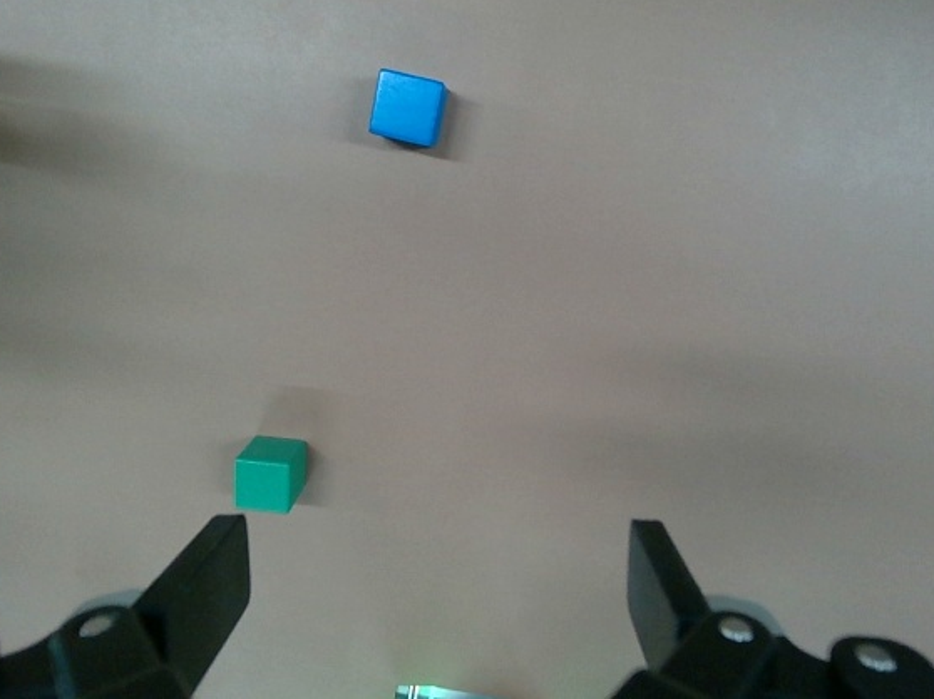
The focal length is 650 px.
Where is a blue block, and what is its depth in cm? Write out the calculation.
Position in the image: (410, 101)
Edges: (373, 101), (442, 115)
Size in the image = sqrt((442 - 373)**2 + (115 - 101)**2) = 70 px
True size ~ 5.4 cm
Distance from the camera = focal length * true size / size in the image = 650 * 5.4 / 70 = 50.1 cm
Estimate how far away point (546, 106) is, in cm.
54.4
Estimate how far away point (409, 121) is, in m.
0.499
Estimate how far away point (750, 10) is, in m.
0.526
